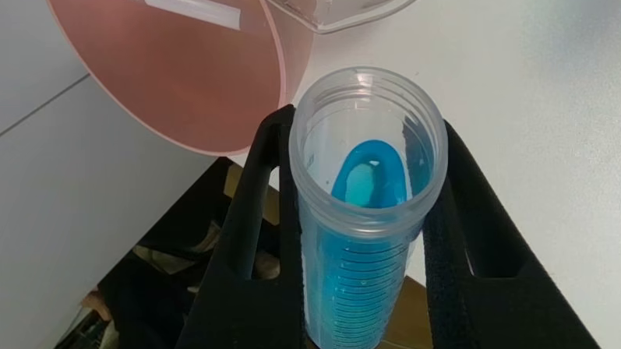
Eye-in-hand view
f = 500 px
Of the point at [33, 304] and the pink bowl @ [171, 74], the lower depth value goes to the pink bowl @ [171, 74].
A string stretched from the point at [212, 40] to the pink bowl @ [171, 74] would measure 3.2cm.
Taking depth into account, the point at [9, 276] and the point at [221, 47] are 36.9cm apart.
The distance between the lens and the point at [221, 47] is 30.1cm.
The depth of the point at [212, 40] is 30.2cm.
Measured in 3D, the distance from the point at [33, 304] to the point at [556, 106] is 58.5cm.
